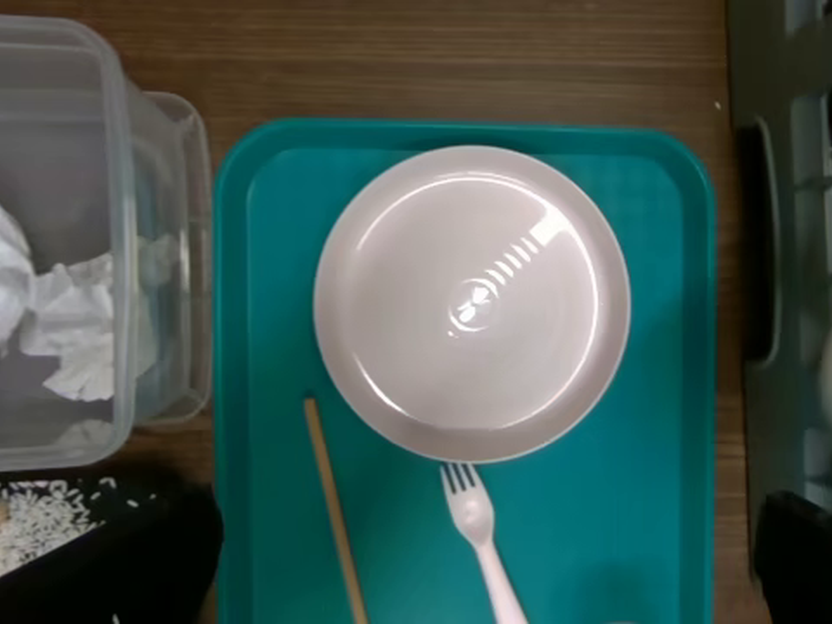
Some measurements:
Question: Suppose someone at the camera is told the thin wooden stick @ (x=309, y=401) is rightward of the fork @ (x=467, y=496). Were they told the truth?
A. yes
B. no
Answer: B

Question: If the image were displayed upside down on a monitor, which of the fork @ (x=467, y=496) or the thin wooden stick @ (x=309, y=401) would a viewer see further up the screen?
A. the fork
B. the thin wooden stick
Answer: A

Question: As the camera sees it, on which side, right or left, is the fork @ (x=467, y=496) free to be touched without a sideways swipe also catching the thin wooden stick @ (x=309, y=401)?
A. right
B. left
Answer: A

